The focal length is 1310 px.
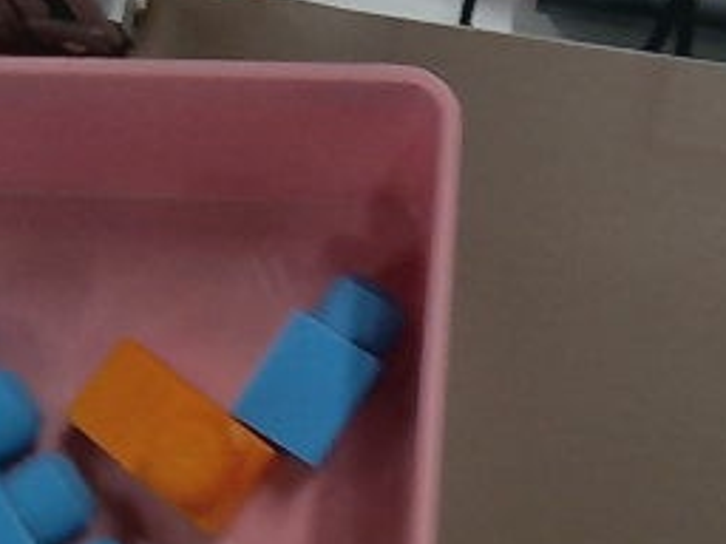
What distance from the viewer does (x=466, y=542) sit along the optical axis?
1.347ft

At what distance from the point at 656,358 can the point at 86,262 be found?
7.46 inches

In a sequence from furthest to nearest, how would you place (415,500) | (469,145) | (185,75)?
(469,145)
(185,75)
(415,500)

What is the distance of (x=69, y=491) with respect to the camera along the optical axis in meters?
0.393

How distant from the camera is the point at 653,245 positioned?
426 millimetres

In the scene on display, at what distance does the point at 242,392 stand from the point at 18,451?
0.073m

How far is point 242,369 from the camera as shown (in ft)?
1.397

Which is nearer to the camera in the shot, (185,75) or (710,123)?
(185,75)

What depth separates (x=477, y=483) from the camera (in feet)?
1.359

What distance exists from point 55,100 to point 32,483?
0.115 m

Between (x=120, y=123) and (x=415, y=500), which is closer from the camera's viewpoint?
(x=415, y=500)

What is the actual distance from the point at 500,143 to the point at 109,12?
0.134 metres

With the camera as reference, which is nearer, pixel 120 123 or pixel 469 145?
pixel 120 123

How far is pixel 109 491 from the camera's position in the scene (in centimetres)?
42.1

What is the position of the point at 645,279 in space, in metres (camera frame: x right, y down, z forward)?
(0.091, 0.002, 0.424)

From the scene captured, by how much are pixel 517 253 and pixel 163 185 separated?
0.387 ft

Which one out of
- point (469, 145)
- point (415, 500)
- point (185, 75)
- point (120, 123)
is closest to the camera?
point (415, 500)

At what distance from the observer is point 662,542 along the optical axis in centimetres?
40.7

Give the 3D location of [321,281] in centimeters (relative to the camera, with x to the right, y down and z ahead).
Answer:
(-1.3, 0.3, 42.9)

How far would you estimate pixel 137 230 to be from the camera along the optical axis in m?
0.438

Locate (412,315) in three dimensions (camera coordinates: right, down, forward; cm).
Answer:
(1.6, 1.4, 41.9)

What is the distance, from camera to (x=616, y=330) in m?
0.421

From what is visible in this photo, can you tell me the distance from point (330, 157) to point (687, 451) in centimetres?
14.6
